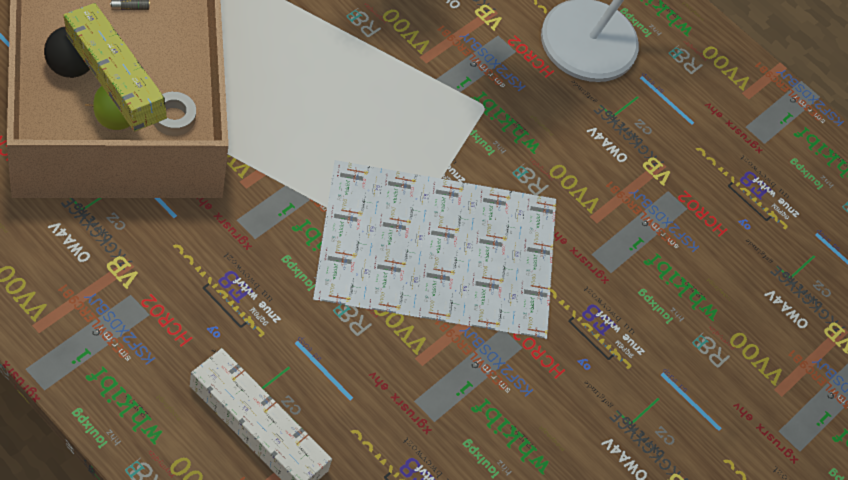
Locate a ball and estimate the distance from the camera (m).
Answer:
[63, 55], 2.071 m

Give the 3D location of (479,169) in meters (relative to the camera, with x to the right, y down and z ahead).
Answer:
(0.074, -0.093, 2.162)

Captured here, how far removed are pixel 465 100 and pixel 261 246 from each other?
0.37 metres

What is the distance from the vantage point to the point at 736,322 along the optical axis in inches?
83.03

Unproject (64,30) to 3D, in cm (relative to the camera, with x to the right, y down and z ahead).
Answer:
(-45.9, -26.7, 208.1)

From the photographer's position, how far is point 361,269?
2054 millimetres

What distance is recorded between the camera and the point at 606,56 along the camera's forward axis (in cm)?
227.3

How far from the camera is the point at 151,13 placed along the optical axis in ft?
7.21

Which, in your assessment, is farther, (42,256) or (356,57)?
(356,57)

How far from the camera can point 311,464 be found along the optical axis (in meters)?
1.87

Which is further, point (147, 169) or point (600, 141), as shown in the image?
point (600, 141)

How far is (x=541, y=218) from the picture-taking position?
2.14m

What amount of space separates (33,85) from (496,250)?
2.082 feet

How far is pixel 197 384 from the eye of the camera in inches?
75.21

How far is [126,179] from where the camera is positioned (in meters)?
2.01

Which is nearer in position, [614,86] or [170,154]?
[170,154]

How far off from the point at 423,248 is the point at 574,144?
27.7 cm

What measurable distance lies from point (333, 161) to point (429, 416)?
37.6 cm
